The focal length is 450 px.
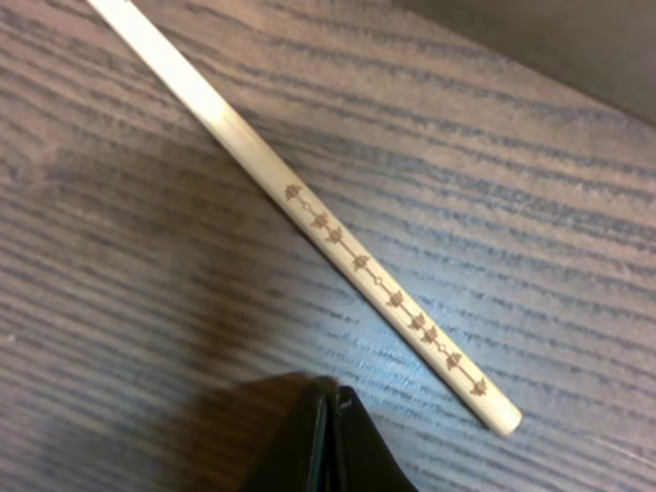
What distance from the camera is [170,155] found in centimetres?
10.4

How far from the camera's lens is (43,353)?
9.4 cm

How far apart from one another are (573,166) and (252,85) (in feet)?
0.28

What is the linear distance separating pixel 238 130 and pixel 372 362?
0.206 feet

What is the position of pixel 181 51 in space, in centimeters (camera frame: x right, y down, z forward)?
(-3.6, -4.8, 10.8)

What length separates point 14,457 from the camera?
0.297ft

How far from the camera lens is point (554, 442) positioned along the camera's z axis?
10.3 centimetres

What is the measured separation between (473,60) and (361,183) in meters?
0.05

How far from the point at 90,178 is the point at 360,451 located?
8.3 cm

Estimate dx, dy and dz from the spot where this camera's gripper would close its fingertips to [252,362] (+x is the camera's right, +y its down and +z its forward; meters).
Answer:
(-0.016, -0.008, 0.004)

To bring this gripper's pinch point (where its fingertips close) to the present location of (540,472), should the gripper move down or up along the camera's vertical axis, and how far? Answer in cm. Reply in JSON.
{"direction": "down", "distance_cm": 1.9}

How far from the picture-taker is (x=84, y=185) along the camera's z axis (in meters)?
0.10

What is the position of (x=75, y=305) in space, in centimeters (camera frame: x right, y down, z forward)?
(-5.5, 1.3, 9.7)

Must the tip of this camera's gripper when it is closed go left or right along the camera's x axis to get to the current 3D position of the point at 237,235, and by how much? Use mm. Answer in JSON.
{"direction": "left", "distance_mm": 20}

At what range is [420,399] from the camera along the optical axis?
0.333 feet

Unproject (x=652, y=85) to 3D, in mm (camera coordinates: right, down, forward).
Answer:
(83, -41, 113)

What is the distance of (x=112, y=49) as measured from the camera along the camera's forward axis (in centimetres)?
10.6

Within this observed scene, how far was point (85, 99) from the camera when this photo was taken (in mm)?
104

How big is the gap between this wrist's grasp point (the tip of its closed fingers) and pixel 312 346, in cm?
1.3

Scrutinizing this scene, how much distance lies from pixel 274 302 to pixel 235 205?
0.96 inches

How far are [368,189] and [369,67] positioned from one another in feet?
0.10

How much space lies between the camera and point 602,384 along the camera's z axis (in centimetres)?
10.7
